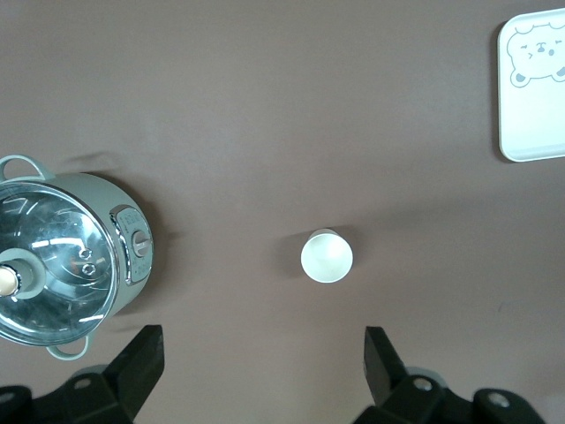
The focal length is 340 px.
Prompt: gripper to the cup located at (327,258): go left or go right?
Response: right

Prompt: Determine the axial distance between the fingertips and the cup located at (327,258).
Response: about 0.355 meters

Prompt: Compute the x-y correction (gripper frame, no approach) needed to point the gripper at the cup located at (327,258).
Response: right: 0.073 meters and down: 0.034 meters

